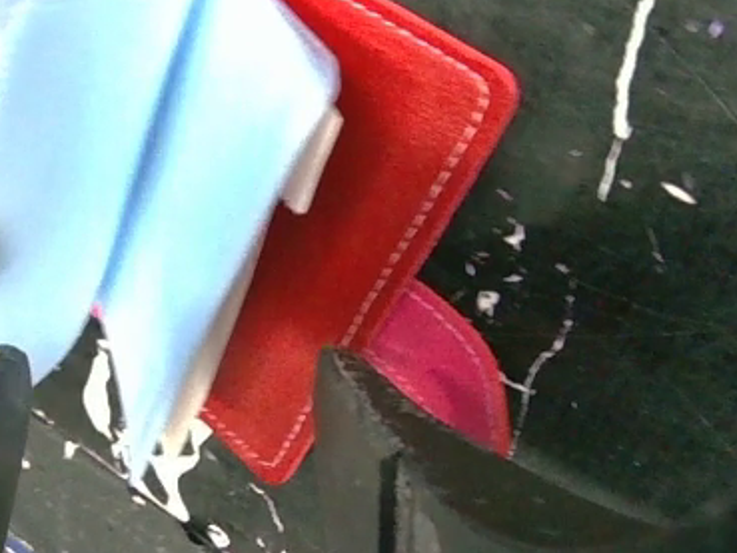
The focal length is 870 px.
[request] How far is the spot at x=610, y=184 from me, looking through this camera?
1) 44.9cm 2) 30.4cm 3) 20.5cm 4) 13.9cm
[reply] 4
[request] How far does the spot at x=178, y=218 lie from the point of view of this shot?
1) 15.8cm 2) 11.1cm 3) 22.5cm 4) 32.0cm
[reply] 1
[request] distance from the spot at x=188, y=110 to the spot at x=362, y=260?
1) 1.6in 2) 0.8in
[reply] 1
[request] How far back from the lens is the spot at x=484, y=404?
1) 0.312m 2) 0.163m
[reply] 2
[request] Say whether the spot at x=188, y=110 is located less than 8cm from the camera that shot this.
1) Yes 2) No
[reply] 2
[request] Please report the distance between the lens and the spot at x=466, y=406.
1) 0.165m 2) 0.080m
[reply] 1
